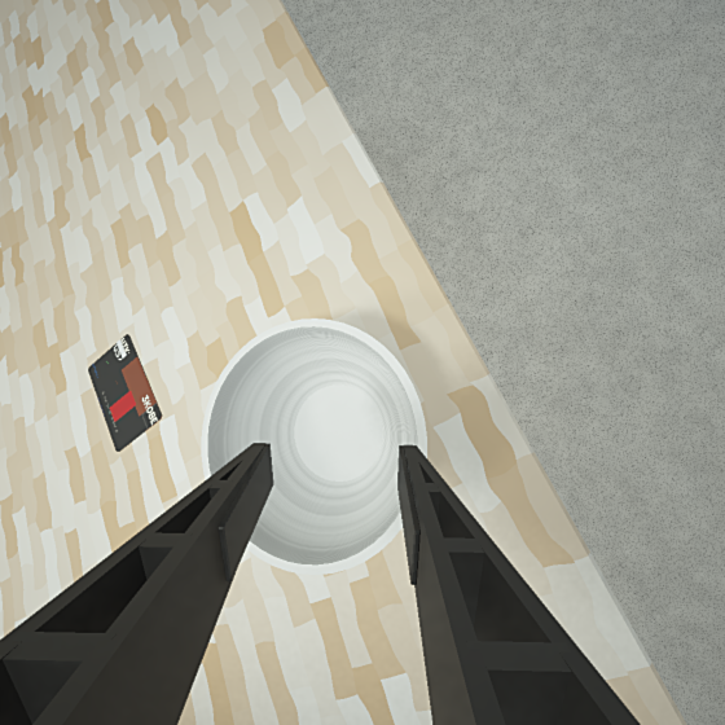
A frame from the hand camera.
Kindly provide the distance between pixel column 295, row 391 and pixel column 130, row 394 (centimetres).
16 centimeters

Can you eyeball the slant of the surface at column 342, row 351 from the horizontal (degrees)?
60°

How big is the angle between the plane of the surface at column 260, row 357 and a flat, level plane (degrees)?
72°

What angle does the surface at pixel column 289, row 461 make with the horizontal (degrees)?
48°

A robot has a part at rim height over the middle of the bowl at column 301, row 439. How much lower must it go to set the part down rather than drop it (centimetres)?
5 centimeters

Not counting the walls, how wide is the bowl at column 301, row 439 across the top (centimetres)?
11 centimeters

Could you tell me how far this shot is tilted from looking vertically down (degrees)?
19°

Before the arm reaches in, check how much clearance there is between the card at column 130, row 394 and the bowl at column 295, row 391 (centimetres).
10 centimeters

